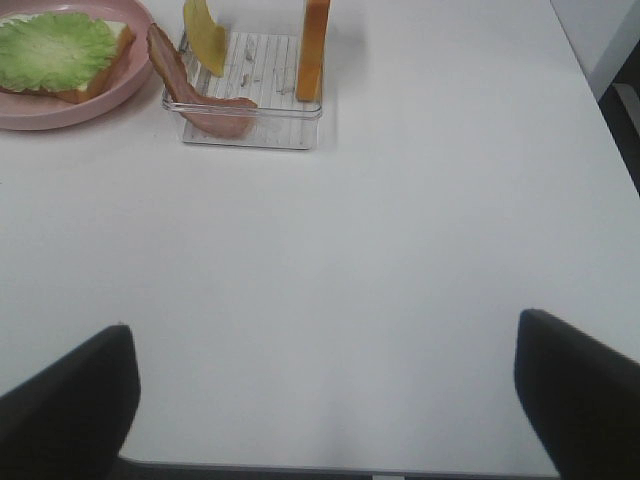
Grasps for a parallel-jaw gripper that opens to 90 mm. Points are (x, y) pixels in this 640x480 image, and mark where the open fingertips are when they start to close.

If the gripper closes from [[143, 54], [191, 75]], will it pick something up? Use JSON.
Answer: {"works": true}

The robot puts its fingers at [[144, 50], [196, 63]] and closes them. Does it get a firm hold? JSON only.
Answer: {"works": true}

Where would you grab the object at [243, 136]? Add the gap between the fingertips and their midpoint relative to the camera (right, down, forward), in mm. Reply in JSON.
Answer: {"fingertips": [[146, 55], [193, 70]], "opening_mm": 44, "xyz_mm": [-126, -133, 423]}

